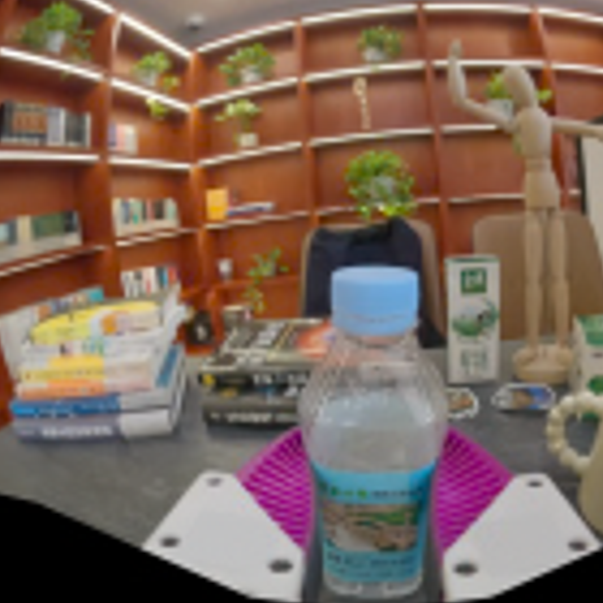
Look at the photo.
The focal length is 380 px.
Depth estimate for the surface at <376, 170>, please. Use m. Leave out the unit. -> 2.056
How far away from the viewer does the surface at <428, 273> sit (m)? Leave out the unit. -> 0.935
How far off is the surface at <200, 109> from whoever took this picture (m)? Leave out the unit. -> 2.396
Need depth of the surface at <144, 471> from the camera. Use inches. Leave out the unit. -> 11.7
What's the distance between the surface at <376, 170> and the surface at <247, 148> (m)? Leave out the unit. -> 0.877
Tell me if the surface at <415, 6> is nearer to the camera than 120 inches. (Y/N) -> Y
